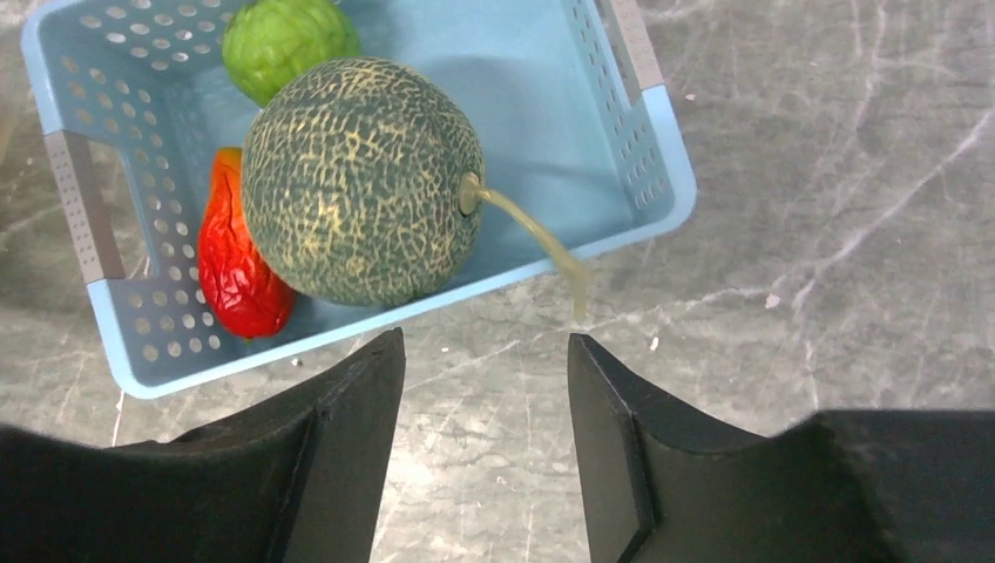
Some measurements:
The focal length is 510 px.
**How far past the fingertips, in the pointing direction, is the melon @ (364, 190)? Round it. Reply in plain English.**
I'd say 3 in.

**How far forward is the light-blue basket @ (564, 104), measured from the fingertips along where the gripper points? Round it. Reply in plain English.**
8 in in the pointing direction.

**To grab the melon @ (364, 190), do I steer left or right? Reply in plain English.**
I'd say left.

**If the jaws kept going straight ahead, would they pass within 1 in of the light-blue basket?**
No.

